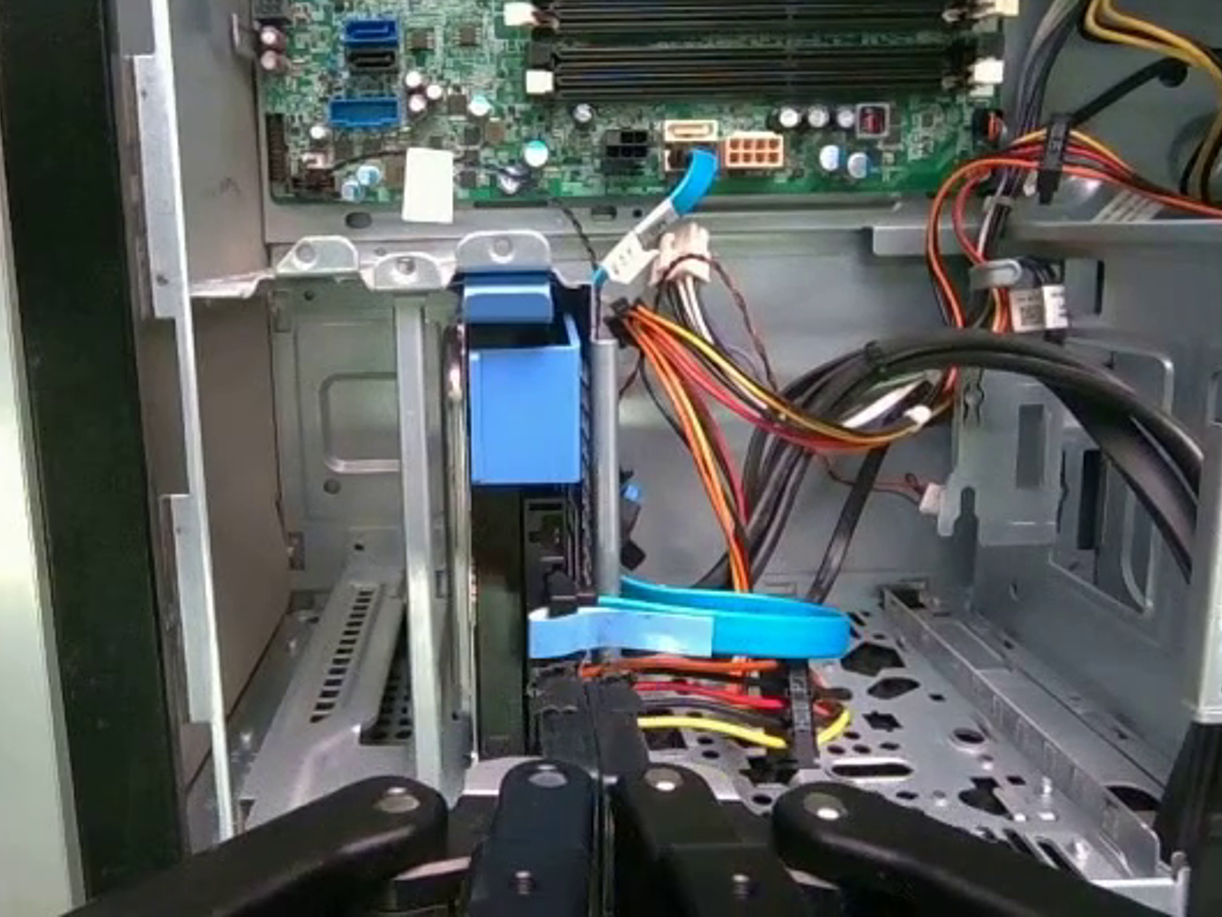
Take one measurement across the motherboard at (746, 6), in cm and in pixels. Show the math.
Actual span ≈ 24.1 cm
Opposite edges: (255, 6), (1012, 6)
Apparent span = 1012 - 255 = 757 px
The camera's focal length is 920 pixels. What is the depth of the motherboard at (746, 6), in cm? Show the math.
Depth = focal length × actual span / apparent span = 920 × 24.1 / 757 = 29.3 cm
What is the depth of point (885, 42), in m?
0.30
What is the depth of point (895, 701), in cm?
27.6
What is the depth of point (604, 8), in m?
0.30
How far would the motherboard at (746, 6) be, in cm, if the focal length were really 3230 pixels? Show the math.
Depth = focal length × actual span / apparent span = 3230 × 24.1 / 757 = 102.8 cm
